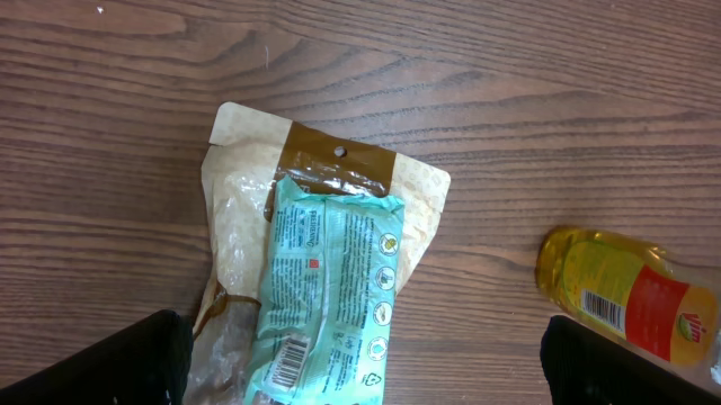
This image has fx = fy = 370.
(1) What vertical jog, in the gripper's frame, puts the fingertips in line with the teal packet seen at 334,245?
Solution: 37 millimeters down.
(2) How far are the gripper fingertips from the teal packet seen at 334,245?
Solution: 107 millimeters.
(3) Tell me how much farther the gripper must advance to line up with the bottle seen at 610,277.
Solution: 109 millimeters.
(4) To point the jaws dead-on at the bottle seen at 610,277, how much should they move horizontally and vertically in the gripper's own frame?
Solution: 153 millimeters to the right / 66 millimeters down.
